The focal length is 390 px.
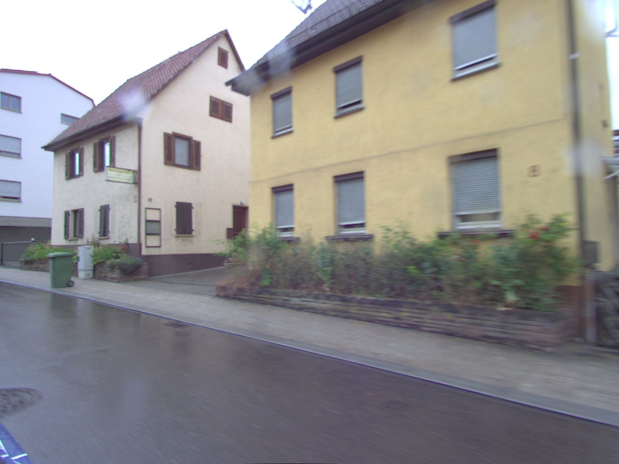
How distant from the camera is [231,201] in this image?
1725 cm

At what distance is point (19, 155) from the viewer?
82.0ft

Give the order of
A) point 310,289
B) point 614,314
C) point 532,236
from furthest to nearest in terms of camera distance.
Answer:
point 310,289, point 532,236, point 614,314

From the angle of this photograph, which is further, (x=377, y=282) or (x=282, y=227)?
(x=282, y=227)

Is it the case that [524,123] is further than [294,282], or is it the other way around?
[294,282]

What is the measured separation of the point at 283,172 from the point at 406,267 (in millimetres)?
4284

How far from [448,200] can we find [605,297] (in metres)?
2.54

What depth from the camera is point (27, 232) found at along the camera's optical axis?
26.6m

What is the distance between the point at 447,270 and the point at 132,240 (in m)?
11.3

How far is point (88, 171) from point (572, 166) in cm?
1678

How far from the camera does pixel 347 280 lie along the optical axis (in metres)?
7.44

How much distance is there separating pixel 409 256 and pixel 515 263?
1.65 m

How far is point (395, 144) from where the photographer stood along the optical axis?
24.9ft

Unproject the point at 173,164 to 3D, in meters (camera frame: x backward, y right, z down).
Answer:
(-14.91, -5.34, -2.57)

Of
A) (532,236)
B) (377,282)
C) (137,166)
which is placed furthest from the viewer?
(137,166)

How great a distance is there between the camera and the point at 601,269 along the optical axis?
213 inches

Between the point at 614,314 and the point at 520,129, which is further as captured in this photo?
the point at 520,129

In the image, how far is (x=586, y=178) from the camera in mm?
5599

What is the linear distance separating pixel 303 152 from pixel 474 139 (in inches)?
159

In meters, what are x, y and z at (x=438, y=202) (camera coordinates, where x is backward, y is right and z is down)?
(-6.96, 2.28, -0.51)

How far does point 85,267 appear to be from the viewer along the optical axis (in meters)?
13.4

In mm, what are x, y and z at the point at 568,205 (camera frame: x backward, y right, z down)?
(-5627, 3671, -362)

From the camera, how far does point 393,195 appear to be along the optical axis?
759cm
